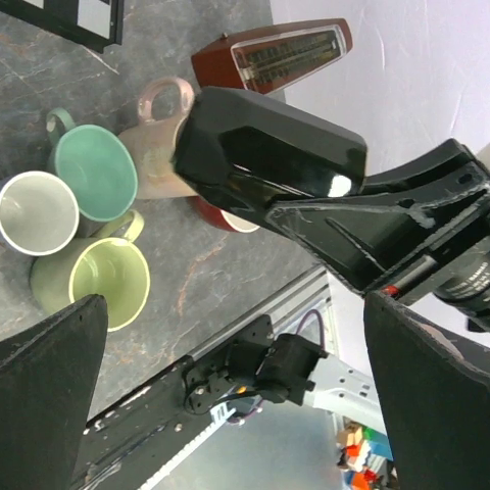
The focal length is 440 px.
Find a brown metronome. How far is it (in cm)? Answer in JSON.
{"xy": [260, 58], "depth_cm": 57.0}
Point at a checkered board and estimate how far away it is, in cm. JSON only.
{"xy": [84, 20], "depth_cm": 43.9}
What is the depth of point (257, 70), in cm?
58.0
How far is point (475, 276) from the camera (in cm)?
26.6
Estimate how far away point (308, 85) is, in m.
0.782
